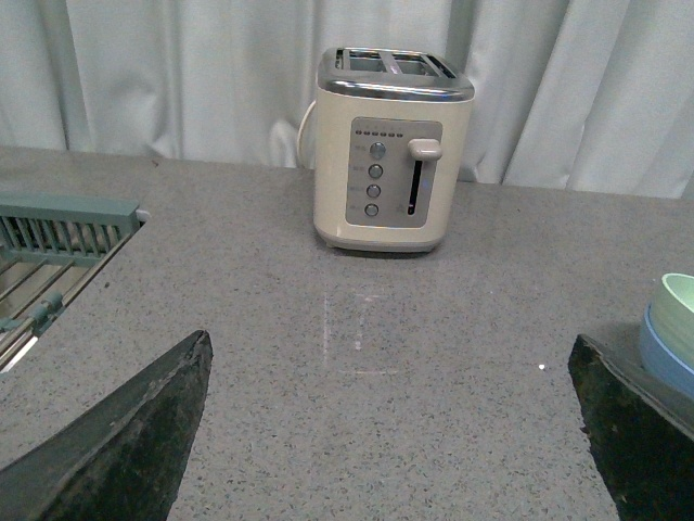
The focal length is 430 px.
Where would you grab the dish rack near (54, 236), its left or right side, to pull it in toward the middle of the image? right
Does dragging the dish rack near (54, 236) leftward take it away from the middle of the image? yes
